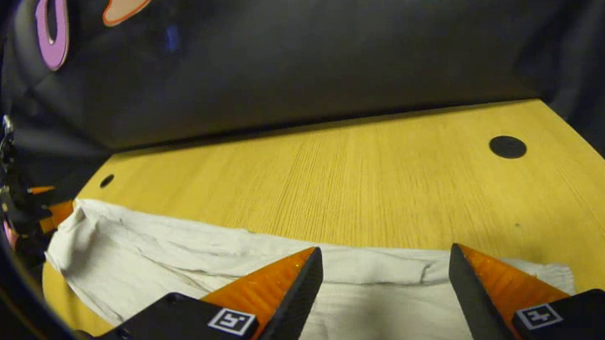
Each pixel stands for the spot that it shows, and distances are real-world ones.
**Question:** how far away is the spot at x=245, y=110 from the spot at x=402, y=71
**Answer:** Around 321 millimeters, point to point.

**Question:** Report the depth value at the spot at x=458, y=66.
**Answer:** Its depth is about 398 millimeters.

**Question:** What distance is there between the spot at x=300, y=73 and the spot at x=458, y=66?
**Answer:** I get 301 millimeters.

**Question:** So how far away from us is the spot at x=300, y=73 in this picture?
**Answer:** Approximately 463 millimeters.

